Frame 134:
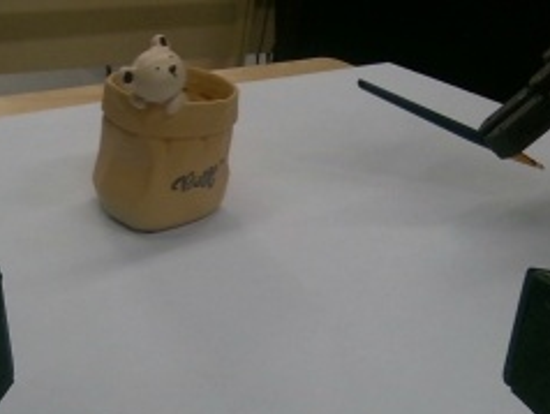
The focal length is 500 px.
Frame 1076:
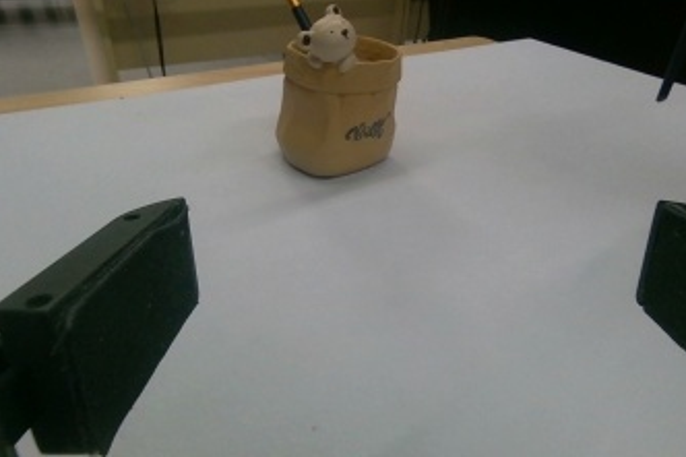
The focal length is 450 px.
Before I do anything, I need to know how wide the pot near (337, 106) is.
7.5 centimeters
